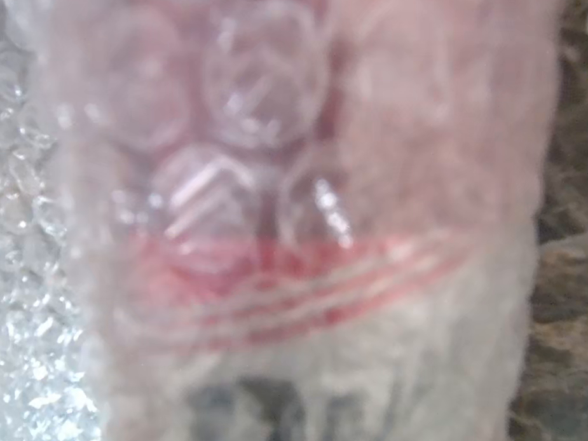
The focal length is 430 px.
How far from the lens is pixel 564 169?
79 mm

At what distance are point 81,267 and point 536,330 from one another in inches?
4.18

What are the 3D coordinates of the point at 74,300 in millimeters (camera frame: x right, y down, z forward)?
(-57, 20, 112)

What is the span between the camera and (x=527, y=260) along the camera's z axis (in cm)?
8.2

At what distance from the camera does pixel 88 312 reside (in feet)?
0.36

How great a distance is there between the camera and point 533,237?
3.24 inches

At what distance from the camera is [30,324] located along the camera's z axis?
11.8cm

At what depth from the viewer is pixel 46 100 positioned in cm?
10.1

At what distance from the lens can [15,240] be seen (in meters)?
0.11

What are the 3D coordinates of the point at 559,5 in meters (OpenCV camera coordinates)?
(0.046, -0.034, 0.075)

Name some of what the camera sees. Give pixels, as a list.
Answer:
- bottle (295, 274)

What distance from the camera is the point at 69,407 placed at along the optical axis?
0.395 feet
